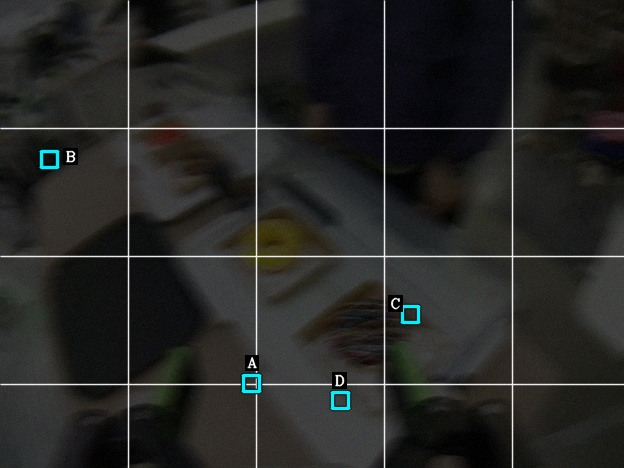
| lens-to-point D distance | 398 millimetres |
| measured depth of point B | 2052 millimetres |
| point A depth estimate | 428 millimetres |
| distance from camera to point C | 438 millimetres |
